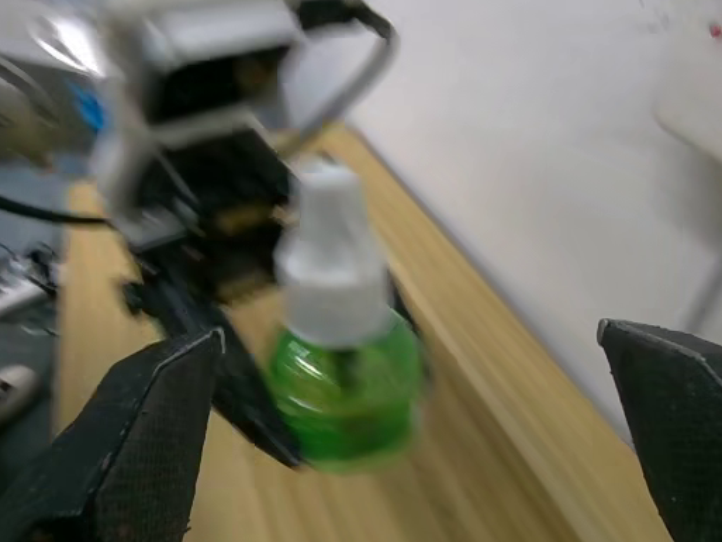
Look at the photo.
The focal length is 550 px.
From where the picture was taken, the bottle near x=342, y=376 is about 5.7 inches away.
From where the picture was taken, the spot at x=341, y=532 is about 10.3 inches away.
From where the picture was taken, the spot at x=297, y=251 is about 5.3 inches away.
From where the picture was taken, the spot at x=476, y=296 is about 15.0 inches away.
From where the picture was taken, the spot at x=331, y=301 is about 5.3 inches away.
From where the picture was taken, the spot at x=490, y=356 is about 13.3 inches away.
